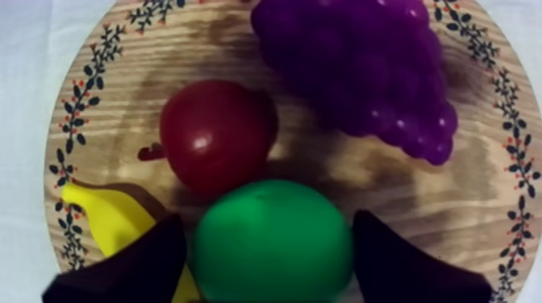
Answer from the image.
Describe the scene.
A round, wood-patterned plate with a border of dark leaves and red dots sits on a white surface. On it are a red apple-like fruit, a bunch of purple grapes, a yellow banana and a rounded green object, which look like toys. Two dark gripper fingers reach in from the bottom on either side of the green object.
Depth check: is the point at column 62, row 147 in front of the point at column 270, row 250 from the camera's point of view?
No.
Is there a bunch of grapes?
Yes, there is a purple bunch of grapes at the top.
